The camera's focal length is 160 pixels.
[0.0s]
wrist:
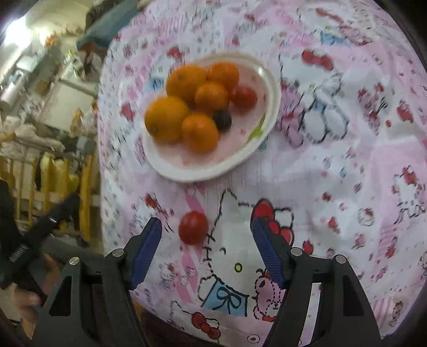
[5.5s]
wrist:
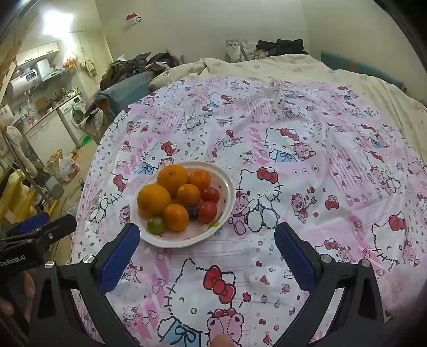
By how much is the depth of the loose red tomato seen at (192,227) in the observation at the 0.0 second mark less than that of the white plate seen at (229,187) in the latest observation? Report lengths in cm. 12.1 centimetres.
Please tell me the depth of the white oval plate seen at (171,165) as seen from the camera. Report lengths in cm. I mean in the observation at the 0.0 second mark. About 19.9 centimetres.
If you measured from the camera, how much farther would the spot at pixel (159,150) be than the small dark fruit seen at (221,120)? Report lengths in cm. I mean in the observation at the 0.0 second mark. About 3.8 centimetres.
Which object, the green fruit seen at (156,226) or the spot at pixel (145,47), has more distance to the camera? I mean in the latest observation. The spot at pixel (145,47).
